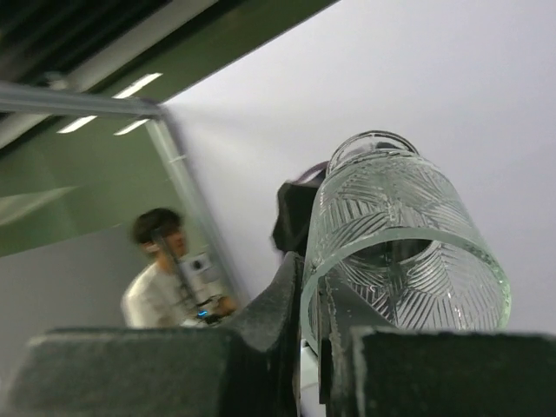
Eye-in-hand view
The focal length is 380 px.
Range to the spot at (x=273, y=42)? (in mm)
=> 731 mm.
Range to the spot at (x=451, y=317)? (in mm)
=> 140 mm.
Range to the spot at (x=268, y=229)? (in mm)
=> 811 mm.
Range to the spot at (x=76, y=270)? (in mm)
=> 2170 mm.
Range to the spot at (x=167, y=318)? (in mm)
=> 1738 mm.
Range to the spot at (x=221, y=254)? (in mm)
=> 852 mm.
